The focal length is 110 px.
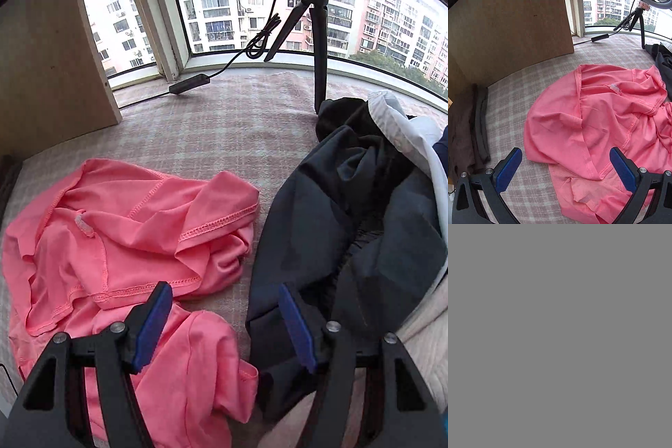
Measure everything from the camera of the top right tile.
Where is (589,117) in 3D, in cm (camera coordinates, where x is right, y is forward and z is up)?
(5.4, 18.9, -1.0)

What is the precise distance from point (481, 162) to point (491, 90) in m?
0.243

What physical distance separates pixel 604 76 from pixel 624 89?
5.7cm

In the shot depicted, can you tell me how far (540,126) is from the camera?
0.630 ft

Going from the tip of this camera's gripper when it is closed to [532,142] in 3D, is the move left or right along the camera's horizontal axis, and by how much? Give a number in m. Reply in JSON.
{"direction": "left", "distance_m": 0.060}

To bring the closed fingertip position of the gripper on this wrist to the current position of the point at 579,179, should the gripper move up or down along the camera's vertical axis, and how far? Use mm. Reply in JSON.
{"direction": "down", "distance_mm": 76}

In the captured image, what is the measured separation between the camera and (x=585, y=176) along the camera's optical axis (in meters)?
0.153

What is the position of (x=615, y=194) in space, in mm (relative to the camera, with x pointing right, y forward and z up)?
(97, 125, -146)

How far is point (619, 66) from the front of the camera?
0.252 metres

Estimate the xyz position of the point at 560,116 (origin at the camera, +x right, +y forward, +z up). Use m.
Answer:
(0.001, 0.179, -0.007)

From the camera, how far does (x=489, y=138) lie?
0.758ft

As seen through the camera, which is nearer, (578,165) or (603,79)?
(578,165)

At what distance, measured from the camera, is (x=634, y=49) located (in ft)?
0.931

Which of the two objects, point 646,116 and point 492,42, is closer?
point 646,116

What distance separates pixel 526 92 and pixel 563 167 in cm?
20.3

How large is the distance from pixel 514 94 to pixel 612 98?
0.808ft

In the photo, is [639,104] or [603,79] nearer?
[639,104]

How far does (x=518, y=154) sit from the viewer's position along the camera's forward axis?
9.8 cm

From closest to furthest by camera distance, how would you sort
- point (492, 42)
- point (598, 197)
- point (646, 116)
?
point (598, 197) → point (646, 116) → point (492, 42)

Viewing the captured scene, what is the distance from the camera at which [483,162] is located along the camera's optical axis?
191 mm

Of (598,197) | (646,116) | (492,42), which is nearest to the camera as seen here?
(598,197)

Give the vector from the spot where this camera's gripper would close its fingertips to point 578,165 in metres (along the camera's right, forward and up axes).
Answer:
(0.024, 0.035, -0.052)

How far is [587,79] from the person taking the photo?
0.757 ft

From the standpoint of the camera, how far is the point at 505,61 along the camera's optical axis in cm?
28.1

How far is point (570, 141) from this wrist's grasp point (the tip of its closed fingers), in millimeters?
54

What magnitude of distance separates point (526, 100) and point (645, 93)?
0.975 feet

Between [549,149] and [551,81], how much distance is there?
172mm
